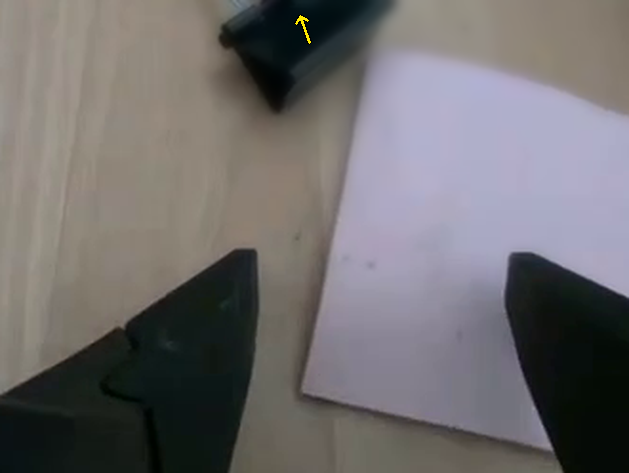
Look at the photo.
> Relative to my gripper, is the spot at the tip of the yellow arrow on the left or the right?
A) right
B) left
B) left
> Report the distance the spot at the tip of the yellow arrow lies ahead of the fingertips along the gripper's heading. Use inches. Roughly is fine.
1 inch
